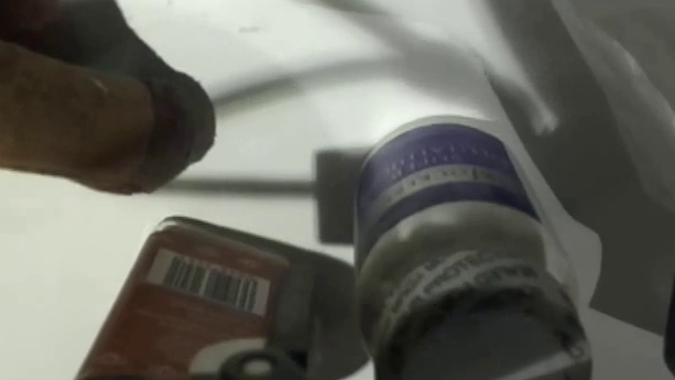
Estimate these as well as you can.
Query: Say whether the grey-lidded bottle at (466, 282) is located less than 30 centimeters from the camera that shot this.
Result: Yes.
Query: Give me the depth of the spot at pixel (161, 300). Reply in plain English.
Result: I'd estimate 18.8 centimeters.
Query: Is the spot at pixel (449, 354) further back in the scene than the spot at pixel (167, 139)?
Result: No.
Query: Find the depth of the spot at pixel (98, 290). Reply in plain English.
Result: 24.1 centimeters, roughly.
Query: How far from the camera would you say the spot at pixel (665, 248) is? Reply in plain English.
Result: Estimated at 23.4 centimeters.
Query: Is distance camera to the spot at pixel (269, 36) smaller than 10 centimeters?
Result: No.
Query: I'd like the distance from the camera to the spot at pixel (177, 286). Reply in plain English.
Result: Close to 19.5 centimeters.
